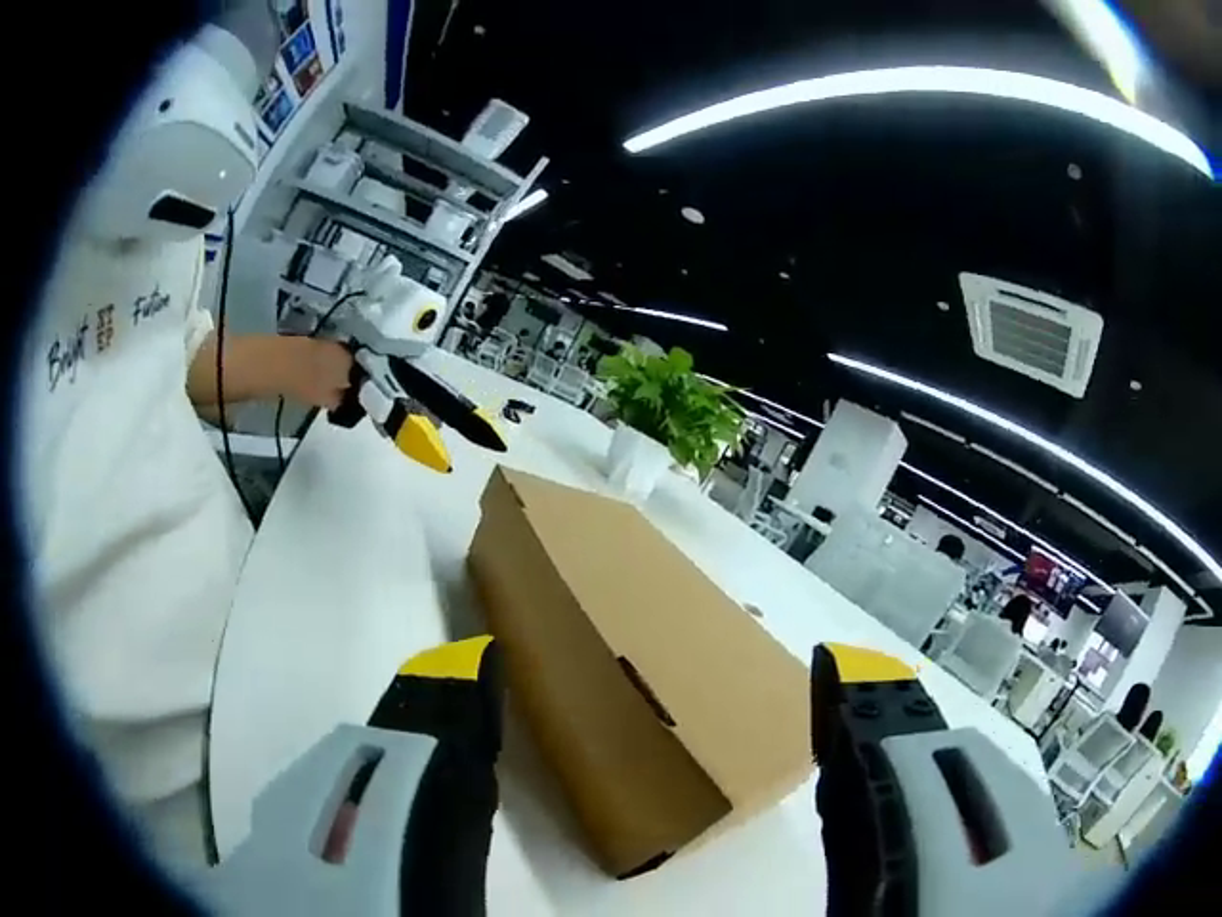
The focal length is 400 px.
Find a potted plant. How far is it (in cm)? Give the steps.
Location: (676, 415)
Endpoints: (618, 423), (742, 411)
Span in the image = √((742 - 618)² + (423 - 411)²) = 125 px
True span ≈ 28.2 cm
Distance = focal length · true span / span in the image = 400 · 28.2 / 125 = 90.2 cm
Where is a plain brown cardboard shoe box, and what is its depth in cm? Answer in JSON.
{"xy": [663, 705], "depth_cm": 13.5}
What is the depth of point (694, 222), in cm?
315.5
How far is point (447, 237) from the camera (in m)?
1.920
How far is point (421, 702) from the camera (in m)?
0.068
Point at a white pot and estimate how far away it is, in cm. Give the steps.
Location: (638, 459)
Endpoints: (607, 451), (660, 479)
Span in the image = √((660 - 607)² + (479 - 451)²) = 60 px
True span ≈ 13.6 cm
Distance = focal length · true span / span in the image = 400 · 13.6 / 60 = 90.7 cm
